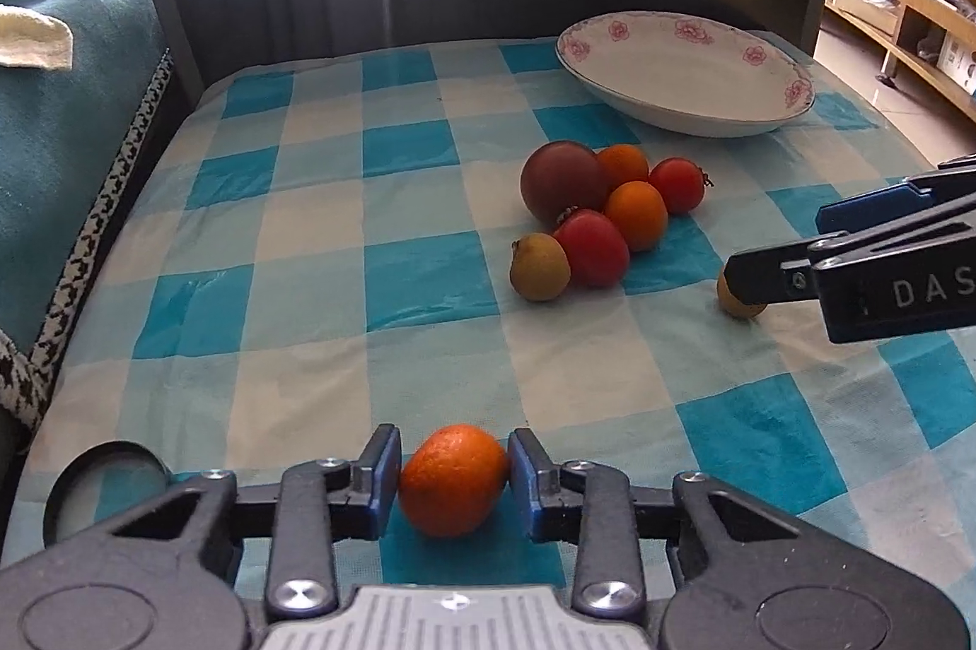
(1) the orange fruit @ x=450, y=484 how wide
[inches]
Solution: About 1.4 in.
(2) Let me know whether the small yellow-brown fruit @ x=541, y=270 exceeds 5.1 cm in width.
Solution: No.
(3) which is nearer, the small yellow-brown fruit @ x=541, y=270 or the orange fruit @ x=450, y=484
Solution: It's the orange fruit.
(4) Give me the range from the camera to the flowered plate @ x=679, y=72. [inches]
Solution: Estimated at 13.2 in.
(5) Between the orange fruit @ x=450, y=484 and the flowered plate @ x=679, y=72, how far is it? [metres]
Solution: About 0.343 m, straight-line.
